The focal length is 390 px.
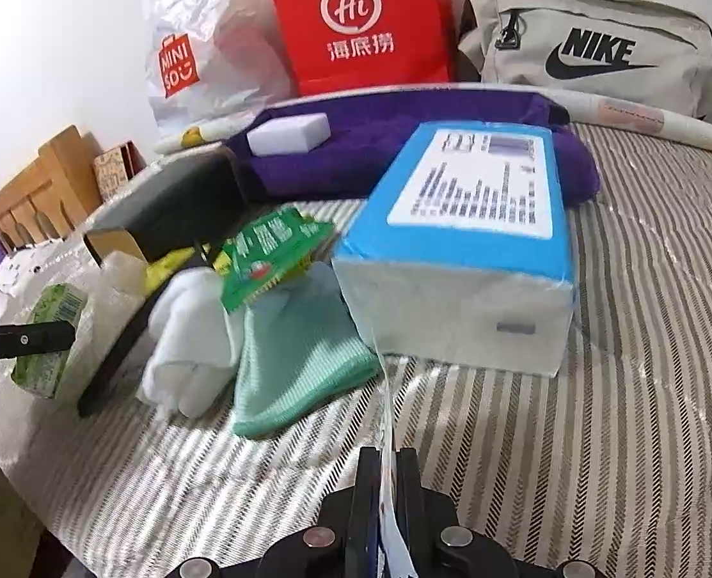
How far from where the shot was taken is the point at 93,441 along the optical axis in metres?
0.180

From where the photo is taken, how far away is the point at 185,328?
0.516 feet

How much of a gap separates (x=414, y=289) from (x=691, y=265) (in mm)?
198

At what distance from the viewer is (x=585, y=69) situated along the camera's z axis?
358 millimetres

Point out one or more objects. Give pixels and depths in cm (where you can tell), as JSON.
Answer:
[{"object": "thin white sachet", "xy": [389, 429]}, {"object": "beige bag", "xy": [591, 52], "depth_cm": 34.5}]

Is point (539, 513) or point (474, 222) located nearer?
point (539, 513)

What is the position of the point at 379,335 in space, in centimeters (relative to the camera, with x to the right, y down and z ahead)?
(1.0, 2.0, 17.0)

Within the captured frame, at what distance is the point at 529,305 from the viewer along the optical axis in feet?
0.423

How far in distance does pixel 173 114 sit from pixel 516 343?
0.648 metres

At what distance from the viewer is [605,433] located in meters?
0.126

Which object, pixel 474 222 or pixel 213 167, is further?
pixel 213 167

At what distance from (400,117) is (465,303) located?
356 mm

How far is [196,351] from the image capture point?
0.523 ft

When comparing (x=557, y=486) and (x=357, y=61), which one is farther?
(x=357, y=61)

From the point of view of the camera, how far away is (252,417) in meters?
0.159

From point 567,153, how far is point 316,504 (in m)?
0.263

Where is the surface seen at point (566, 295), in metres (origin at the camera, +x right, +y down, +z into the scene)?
(0.070, 0.000, 0.120)

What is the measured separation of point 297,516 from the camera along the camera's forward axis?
5.15 inches
